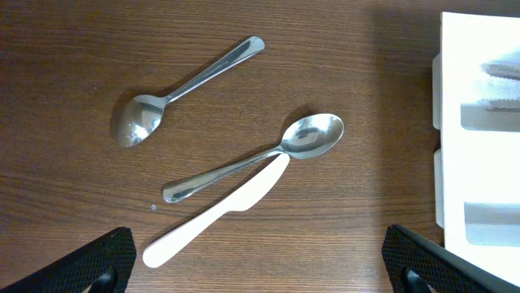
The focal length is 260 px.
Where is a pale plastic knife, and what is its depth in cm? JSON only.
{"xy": [165, 247], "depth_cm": 26.3}
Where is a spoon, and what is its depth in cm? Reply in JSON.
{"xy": [314, 133], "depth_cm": 27.8}
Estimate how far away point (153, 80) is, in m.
0.282
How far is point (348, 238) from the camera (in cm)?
27.3
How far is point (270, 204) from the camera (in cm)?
27.3
